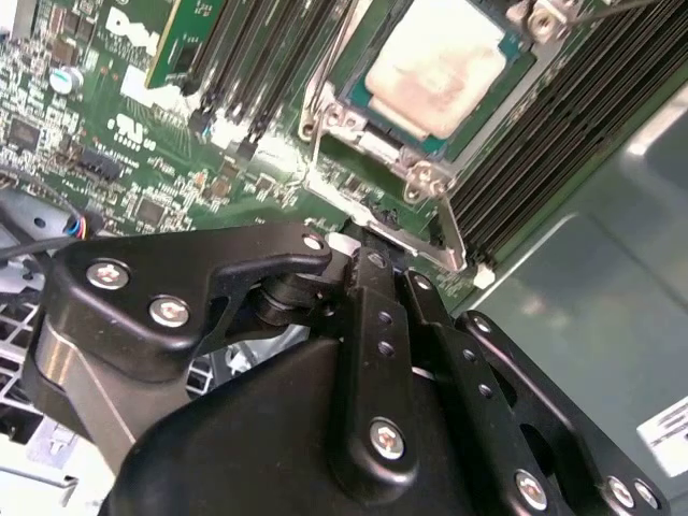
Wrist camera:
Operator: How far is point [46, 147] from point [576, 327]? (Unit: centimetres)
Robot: 23.4 cm.
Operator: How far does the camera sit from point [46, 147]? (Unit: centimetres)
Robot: 18.4 cm.
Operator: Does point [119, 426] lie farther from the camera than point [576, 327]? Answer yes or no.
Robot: No.
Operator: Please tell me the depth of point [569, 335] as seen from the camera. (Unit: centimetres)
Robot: 16.8 cm.
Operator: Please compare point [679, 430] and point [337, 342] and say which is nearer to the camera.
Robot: Point [337, 342].
